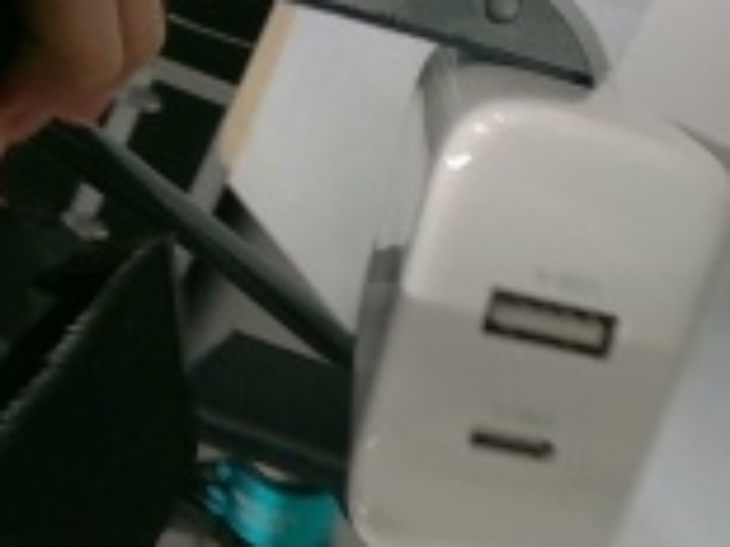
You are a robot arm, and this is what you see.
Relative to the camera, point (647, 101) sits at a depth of 10.7 in.
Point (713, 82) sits 9.9 in from the camera.
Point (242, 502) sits 5.3 in from the camera.
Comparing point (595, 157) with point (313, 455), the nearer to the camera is point (595, 157).
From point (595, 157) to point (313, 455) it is 2.2 in.
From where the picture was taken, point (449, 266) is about 3.6 in away.
